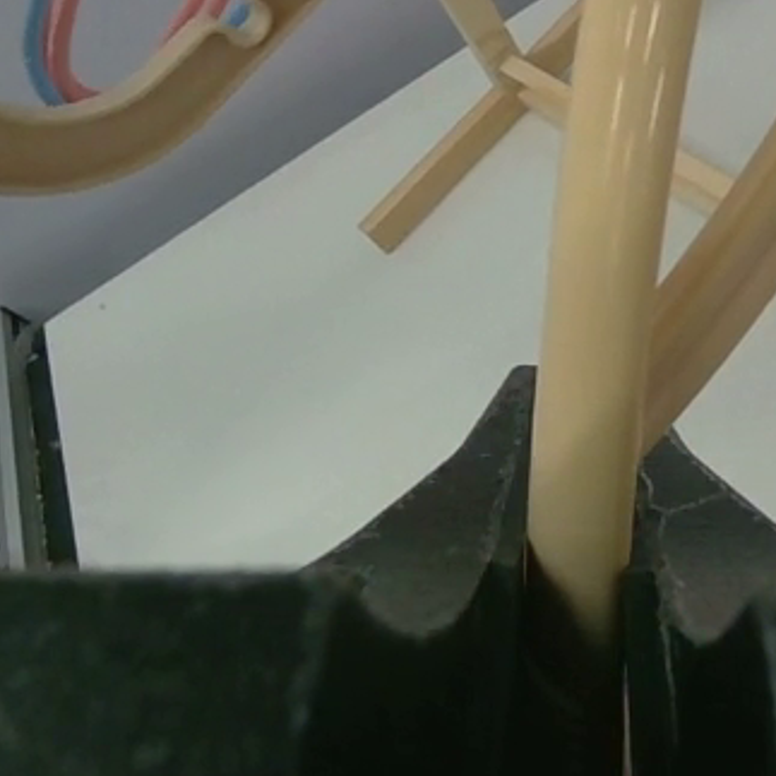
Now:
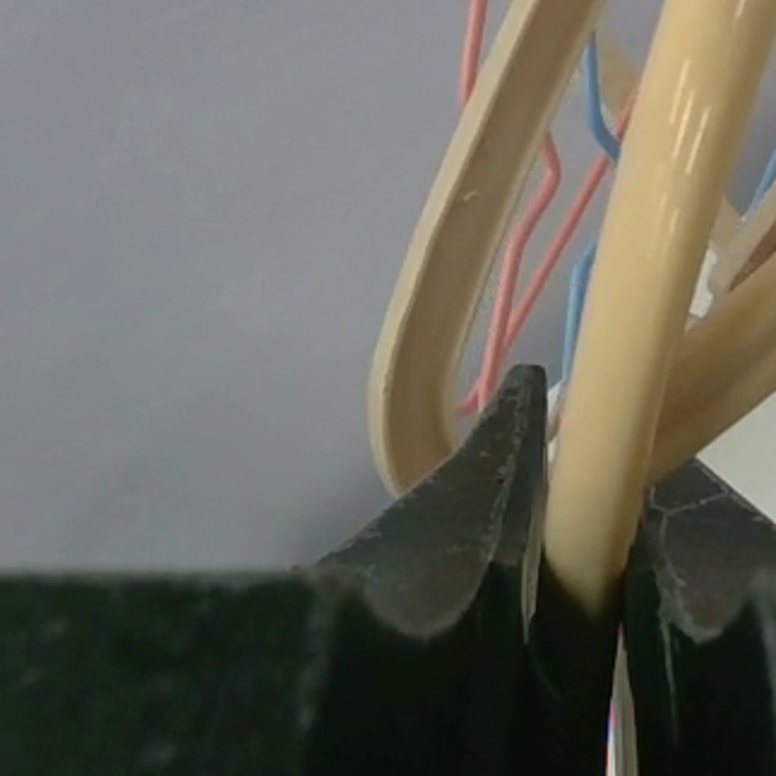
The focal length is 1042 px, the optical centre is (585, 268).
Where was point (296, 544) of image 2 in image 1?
[3, 278]
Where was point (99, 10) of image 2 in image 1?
out of view
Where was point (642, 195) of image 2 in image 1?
moved
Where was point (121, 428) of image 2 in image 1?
out of view
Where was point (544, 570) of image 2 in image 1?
on the gripper
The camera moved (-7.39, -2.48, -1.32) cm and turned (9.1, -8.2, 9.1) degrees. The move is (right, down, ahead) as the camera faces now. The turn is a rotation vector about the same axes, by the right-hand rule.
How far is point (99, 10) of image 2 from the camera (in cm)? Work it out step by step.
In image 1: out of view, so can't triangulate
Depth by eye ≈ 54.8 cm
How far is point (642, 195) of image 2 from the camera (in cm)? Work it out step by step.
In image 1: it moved, so can't triangulate
Depth by eye ≈ 7.5 cm
